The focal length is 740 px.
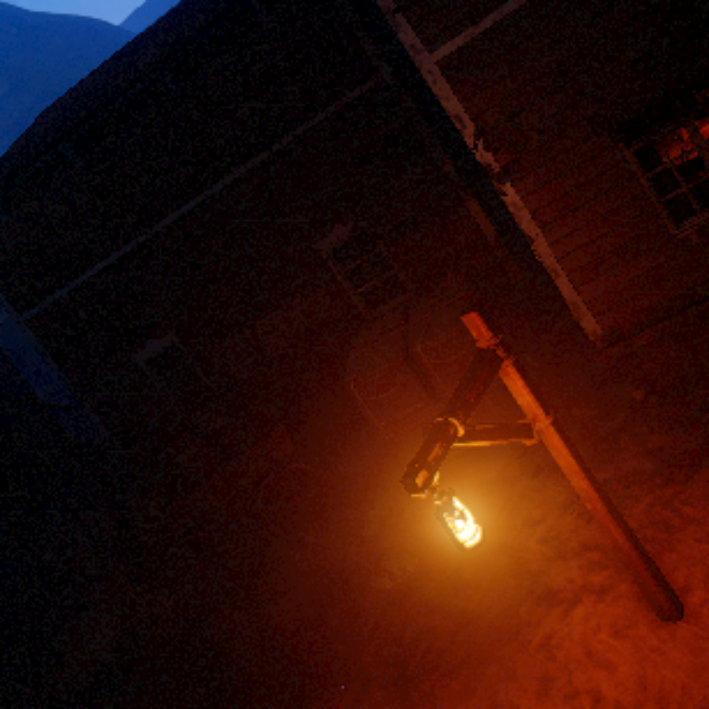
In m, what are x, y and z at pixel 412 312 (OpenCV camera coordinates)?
(0.85, -0.69, 11.51)

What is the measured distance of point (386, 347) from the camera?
11.0 metres

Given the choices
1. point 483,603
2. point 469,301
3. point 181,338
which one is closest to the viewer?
point 483,603

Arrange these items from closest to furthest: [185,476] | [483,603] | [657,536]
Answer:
[657,536] → [483,603] → [185,476]

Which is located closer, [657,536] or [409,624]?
[657,536]

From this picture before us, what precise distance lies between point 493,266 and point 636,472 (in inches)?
165

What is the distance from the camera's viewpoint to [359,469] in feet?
41.0

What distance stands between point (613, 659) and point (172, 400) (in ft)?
28.2

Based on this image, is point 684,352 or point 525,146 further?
point 684,352

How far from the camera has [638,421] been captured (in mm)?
9472

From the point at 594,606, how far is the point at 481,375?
3182 millimetres

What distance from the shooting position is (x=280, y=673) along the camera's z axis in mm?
9596

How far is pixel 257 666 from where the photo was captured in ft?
32.7

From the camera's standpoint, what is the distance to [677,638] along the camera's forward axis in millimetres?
7052

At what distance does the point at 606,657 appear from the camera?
24.0ft

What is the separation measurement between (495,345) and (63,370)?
387 inches

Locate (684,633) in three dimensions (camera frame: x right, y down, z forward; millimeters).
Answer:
(2760, 2302, 7053)

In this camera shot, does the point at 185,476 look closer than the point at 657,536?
No

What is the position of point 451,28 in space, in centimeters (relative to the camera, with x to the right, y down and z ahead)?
(105, -355, 775)

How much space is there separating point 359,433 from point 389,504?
2.59 meters

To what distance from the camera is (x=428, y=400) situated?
10698 mm

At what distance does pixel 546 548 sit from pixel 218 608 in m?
5.27

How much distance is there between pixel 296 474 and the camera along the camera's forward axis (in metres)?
11.7
